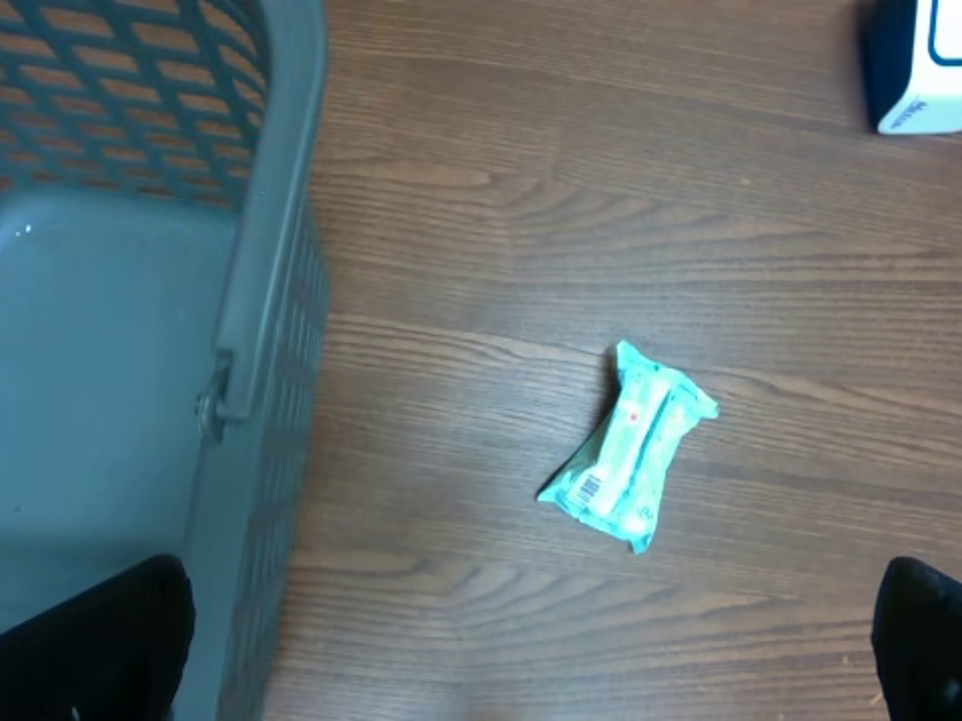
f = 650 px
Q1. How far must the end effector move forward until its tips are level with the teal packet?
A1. 11.4 in

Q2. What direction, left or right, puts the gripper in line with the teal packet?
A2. right

